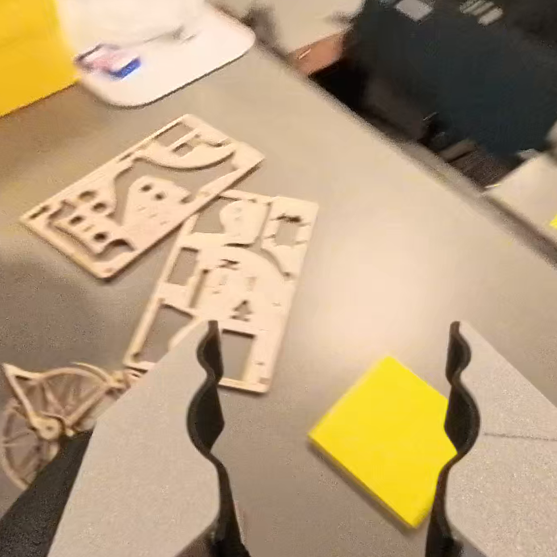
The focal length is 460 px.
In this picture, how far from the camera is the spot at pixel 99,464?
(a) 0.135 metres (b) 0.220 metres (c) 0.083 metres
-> c
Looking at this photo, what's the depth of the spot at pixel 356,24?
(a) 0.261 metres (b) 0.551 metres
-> b
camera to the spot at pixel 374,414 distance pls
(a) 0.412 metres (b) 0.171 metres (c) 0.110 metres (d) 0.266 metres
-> d
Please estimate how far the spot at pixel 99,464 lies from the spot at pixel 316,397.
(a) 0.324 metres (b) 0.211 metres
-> b
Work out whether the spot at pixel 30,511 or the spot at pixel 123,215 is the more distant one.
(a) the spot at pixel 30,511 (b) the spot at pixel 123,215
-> b
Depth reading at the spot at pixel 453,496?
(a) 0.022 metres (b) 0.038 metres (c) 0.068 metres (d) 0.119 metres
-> c
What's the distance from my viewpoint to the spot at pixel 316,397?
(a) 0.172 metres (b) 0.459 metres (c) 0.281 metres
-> c
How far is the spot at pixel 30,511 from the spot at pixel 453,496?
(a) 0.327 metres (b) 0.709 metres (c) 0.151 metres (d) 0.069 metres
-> d
